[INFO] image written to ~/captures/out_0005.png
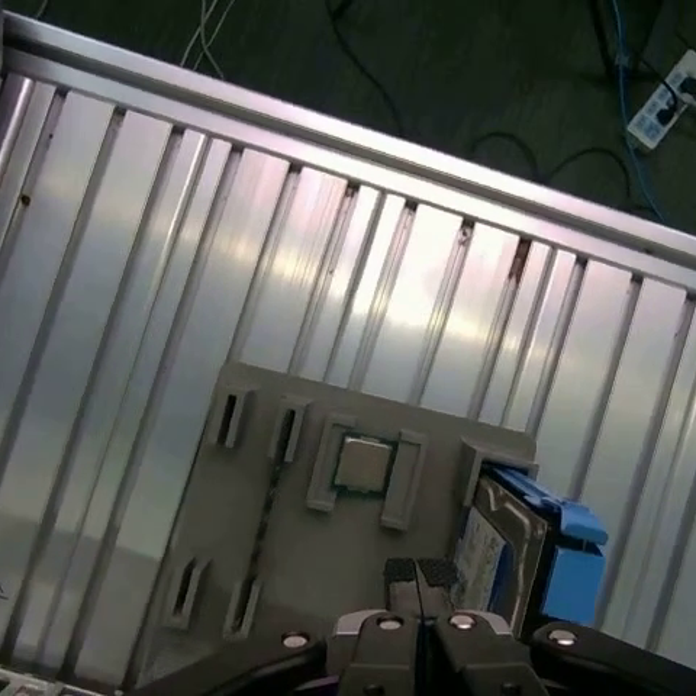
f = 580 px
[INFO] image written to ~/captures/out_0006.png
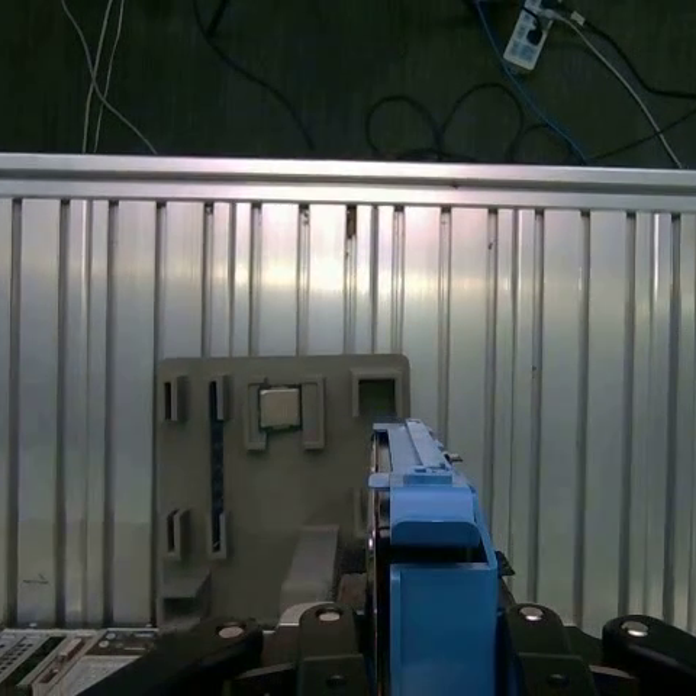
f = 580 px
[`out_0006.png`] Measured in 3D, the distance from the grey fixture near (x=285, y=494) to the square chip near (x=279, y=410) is 0.07m.
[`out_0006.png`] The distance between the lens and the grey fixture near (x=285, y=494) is 0.48m.
